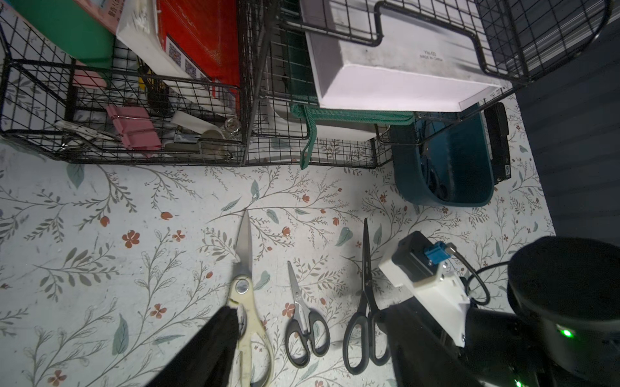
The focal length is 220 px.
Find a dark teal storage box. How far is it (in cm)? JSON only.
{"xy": [457, 152], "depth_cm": 42.2}
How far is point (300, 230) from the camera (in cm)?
30.5
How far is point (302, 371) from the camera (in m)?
0.270
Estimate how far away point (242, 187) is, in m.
0.290
